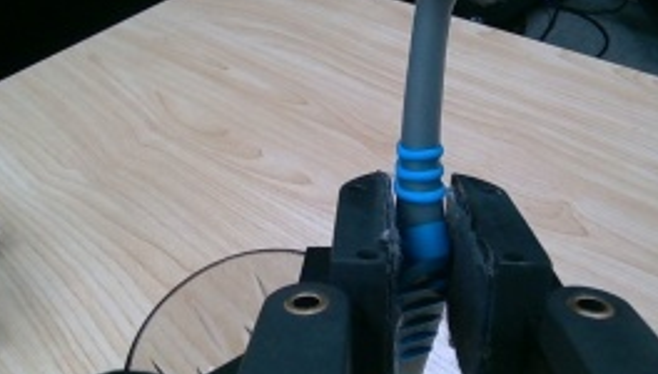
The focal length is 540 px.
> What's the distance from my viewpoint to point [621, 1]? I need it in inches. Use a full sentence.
From where the picture was taken, point [621, 1] is about 69.9 in away.
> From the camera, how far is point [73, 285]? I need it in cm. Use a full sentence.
Point [73, 285] lies at roughly 33.0 cm from the camera.
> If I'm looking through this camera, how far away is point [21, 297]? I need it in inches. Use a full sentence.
The distance from the camera to point [21, 297] is 12.9 in.
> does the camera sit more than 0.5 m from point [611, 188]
no
